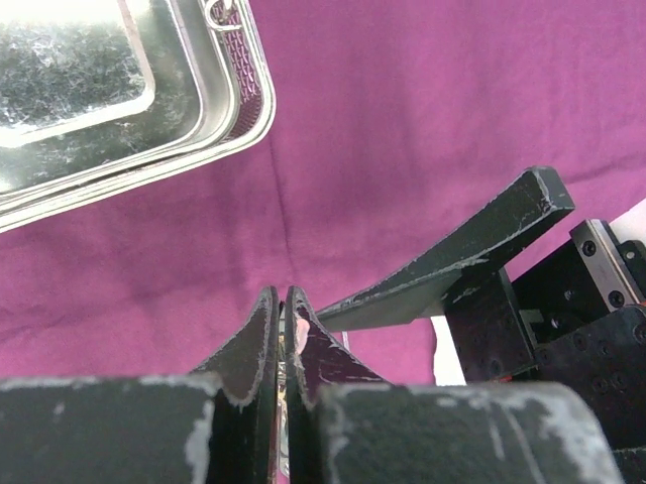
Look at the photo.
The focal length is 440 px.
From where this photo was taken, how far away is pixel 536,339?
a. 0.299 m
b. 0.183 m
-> b.
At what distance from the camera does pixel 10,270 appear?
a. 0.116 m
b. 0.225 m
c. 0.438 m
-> b.
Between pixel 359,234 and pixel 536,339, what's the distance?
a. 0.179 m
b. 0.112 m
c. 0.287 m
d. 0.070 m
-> a.
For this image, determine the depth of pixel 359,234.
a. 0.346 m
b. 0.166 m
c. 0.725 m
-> a.
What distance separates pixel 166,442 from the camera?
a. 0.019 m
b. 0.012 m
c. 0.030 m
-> c.
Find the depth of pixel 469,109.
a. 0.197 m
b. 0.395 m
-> b.
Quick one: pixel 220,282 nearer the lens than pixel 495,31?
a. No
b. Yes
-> b.
